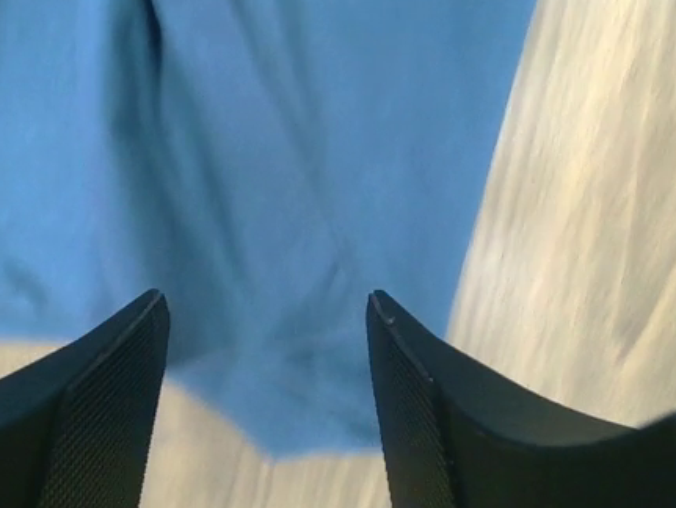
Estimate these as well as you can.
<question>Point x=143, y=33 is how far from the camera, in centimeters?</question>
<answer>18.7 cm.</answer>
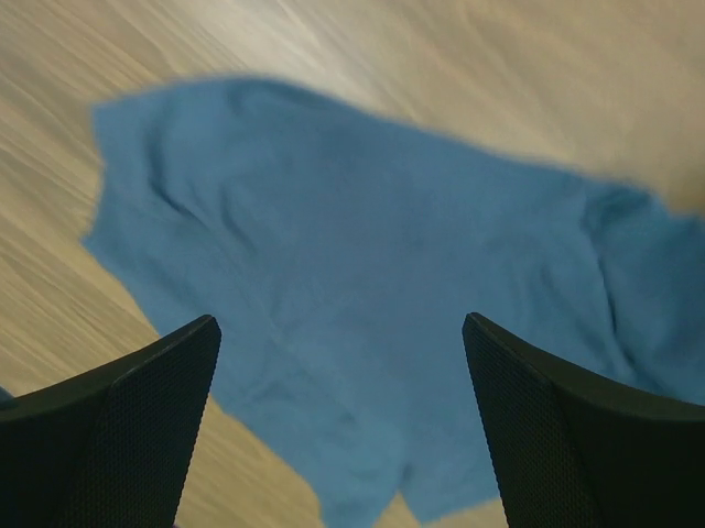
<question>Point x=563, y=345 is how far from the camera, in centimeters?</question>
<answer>30.5 cm.</answer>
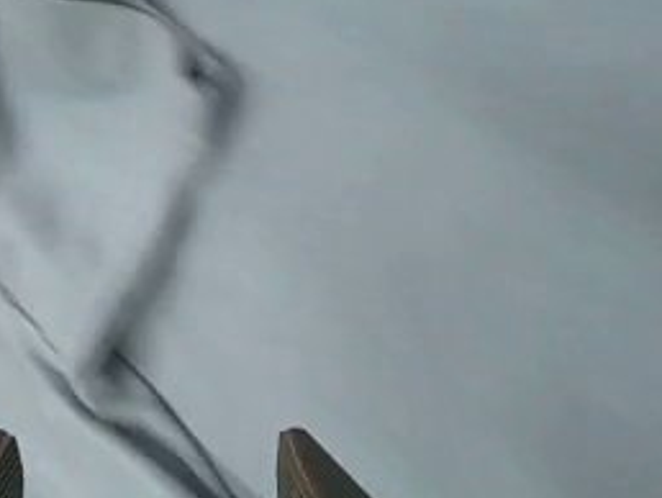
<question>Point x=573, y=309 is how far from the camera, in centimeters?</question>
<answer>22.1 cm.</answer>
